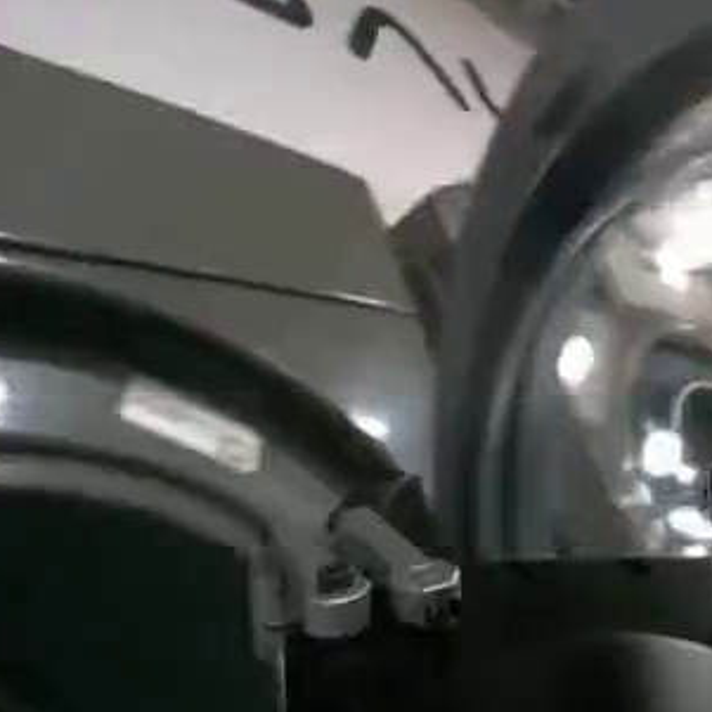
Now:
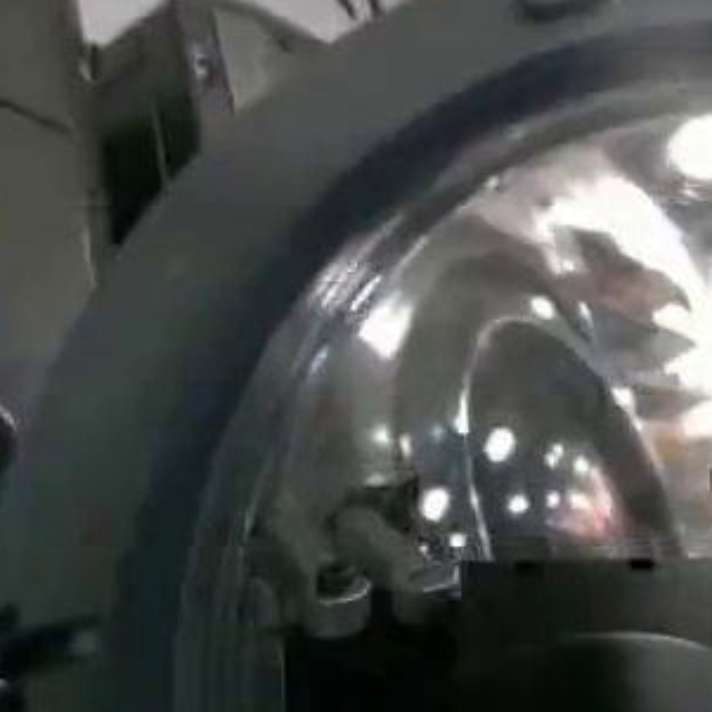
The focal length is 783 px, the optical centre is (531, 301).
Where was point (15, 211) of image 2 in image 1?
[405, 381]
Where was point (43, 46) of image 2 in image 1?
[380, 256]
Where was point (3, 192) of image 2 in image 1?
[397, 370]
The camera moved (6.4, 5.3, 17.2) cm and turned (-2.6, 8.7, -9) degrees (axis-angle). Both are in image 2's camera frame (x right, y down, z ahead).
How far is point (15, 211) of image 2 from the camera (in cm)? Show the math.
Match in image 1: (405, 381)
Lens distortion: small
Without the rotation = (405, 381) rotated by (2.6, -8.7, 9) degrees = (271, 317)
Shift in x = 271 - 15 = 256 px
Pixels from centre = 271 - 531 = -260 px
Depth = (focal length * move right - pixels from centre * move ahead) / shift = (783 * 6.4 - (-260) * 17.2) / 256 = (5011.2 - (-4472)) / 256 = 9483.2 / 256 = 37.0 cm
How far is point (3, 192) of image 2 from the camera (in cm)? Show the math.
Match in image 1: (397, 370)
Lens distortion: small
Without the rotation = (397, 370) rotated by (2.6, -8.7, 9) degrees = (264, 304)
Shift in x = 264 - 3 = 261 px
Pixels from centre = 264 - 531 = -267 px
Depth = (focal length * move right - pixels from centre * move ahead) / shift = (783 * 6.4 - (-267) * 17.2) / 261 = (5011.2 - (-4592.4)) / 261 = 9603.6 / 261 = 36.8 cm
